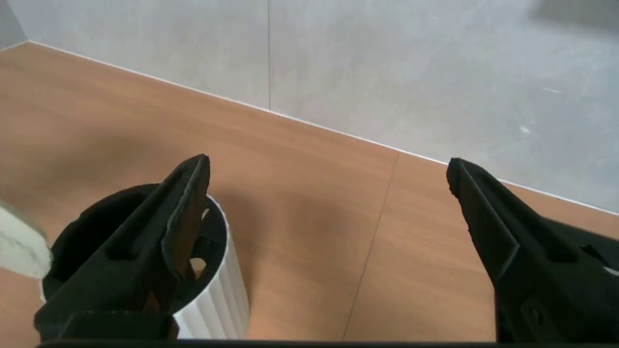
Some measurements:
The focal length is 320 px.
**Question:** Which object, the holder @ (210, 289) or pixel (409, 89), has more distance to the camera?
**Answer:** Pixel (409, 89) is more distant.

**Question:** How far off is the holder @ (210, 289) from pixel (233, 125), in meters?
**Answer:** They're about 0.521 m apart.

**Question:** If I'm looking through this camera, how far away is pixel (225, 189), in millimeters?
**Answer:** Roughly 571 mm.

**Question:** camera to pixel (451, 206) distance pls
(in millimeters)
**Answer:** Roughly 573 mm from the viewpoint.

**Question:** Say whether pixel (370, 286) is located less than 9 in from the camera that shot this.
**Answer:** No.

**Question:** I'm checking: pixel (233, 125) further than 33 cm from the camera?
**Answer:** Yes.

